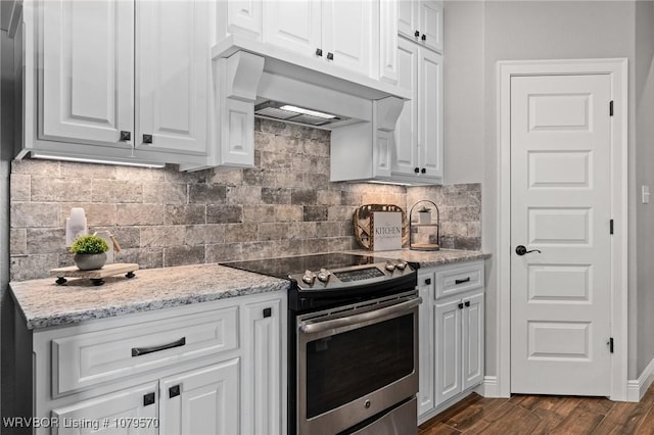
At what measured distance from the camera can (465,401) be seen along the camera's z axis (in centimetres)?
288

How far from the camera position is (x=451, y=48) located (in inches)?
125

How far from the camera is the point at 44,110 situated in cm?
153

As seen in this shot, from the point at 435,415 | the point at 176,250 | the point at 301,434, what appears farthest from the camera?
the point at 435,415

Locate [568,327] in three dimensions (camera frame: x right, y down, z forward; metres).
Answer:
(1.70, 0.77, 2.94)

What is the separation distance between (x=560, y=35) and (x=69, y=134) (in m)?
3.13

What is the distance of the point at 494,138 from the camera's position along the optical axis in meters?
3.02

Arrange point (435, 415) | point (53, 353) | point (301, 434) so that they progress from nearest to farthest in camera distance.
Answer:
1. point (53, 353)
2. point (301, 434)
3. point (435, 415)

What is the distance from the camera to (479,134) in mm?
3057

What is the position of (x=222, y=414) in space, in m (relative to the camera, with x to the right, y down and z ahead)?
(-0.40, 0.76, 1.61)

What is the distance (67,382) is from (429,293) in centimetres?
189

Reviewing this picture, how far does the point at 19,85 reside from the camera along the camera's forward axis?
1.67 meters

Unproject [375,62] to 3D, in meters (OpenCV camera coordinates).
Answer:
(0.30, -0.97, 2.62)

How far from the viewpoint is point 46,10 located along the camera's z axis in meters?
1.54

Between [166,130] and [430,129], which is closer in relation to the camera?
[166,130]

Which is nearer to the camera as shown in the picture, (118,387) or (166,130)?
(118,387)

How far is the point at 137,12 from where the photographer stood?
176 centimetres

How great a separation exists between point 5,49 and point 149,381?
1514mm

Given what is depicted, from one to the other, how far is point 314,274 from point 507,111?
2034 mm

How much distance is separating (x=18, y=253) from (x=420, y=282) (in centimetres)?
198

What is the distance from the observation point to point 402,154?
2.92 m

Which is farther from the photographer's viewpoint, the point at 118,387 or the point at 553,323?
the point at 553,323

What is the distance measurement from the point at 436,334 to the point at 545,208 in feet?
4.04
